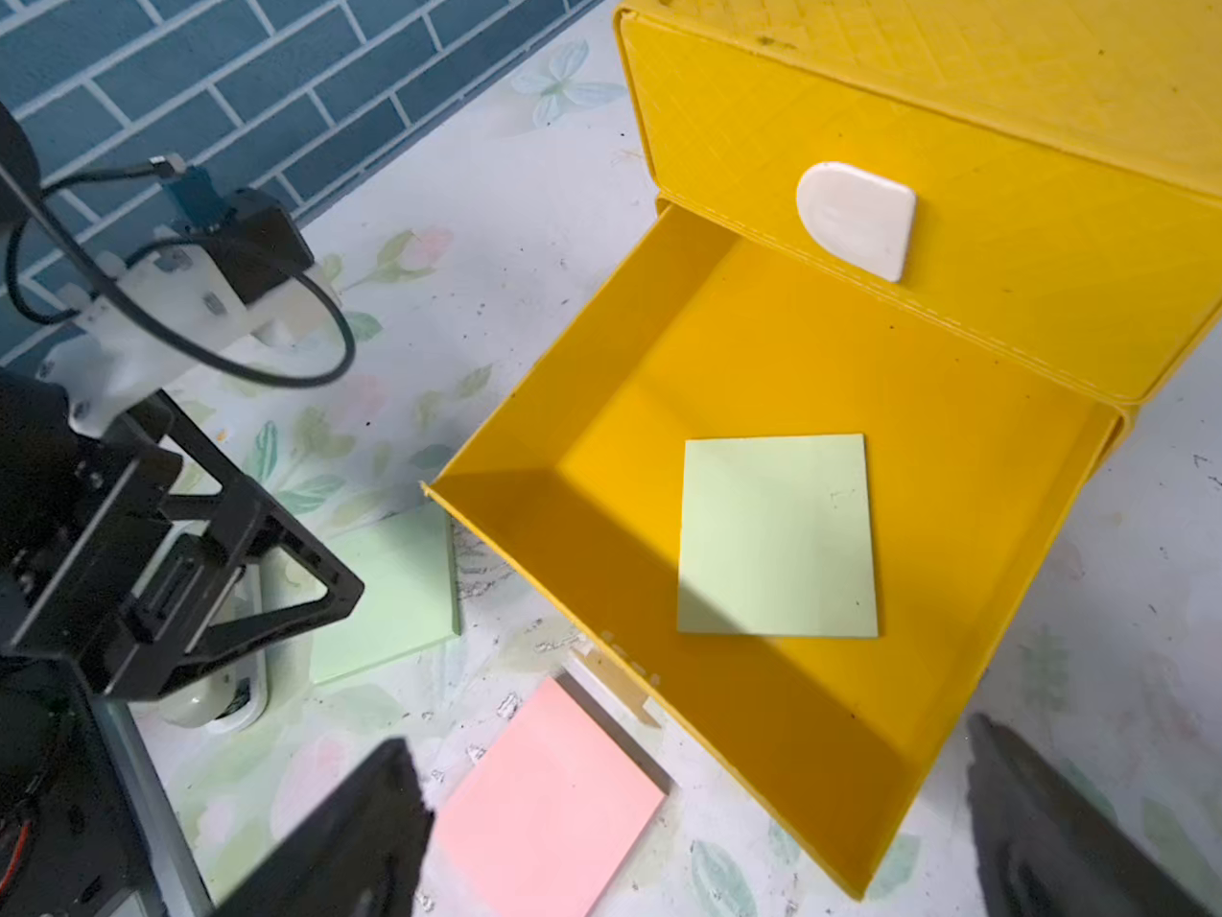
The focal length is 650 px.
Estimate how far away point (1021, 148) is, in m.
0.156
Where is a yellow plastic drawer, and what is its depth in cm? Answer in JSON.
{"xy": [1043, 0], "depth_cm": 18.2}
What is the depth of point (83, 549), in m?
0.195
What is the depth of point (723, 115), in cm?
21.0
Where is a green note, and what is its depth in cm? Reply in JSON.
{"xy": [774, 496], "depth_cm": 27.1}
